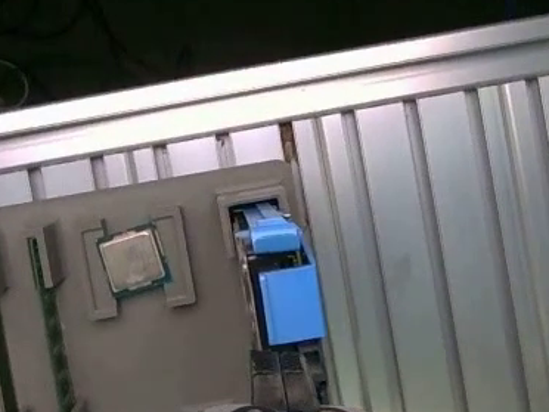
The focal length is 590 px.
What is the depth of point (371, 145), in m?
0.368
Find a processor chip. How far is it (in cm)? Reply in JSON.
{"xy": [132, 256], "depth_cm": 34.5}
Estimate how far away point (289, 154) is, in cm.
37.3
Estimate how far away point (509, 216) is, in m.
0.371
